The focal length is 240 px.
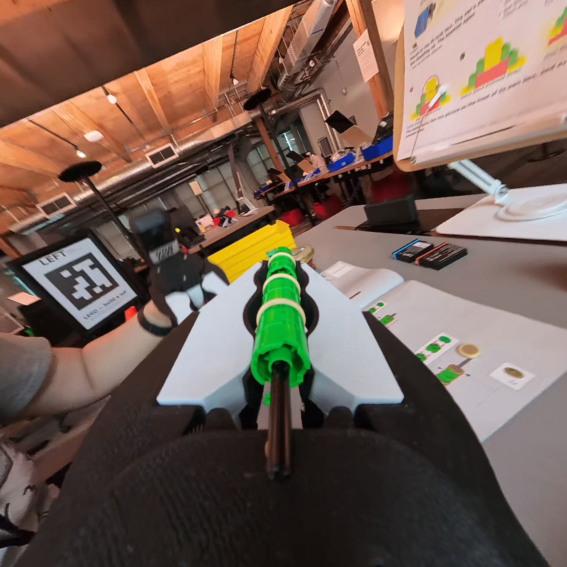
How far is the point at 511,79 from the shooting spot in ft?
0.86

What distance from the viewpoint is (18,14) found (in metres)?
1.98

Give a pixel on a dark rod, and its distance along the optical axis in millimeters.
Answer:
(278, 420), 53 millimeters

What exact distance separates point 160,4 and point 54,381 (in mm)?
3379

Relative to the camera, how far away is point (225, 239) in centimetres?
189.9

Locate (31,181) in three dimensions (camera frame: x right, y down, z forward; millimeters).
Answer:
(-5239, -2123, 4951)

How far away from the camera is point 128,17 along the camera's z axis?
2.17 m

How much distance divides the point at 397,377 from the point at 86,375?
515 mm

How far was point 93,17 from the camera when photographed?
2.11 metres

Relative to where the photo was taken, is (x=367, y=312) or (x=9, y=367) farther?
(x=9, y=367)

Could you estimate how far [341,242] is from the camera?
64.3cm

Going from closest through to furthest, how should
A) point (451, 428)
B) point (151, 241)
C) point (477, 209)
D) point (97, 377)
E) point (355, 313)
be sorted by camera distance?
point (451, 428) → point (355, 313) → point (151, 241) → point (97, 377) → point (477, 209)

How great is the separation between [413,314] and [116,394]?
0.31 metres

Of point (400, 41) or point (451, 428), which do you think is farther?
point (400, 41)

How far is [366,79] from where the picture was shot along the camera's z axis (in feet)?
10.04

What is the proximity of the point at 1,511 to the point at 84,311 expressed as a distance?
693 mm

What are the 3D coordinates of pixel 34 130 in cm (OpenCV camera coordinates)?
(-413.7, -253.1, 394.7)

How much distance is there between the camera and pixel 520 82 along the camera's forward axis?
0.26 m
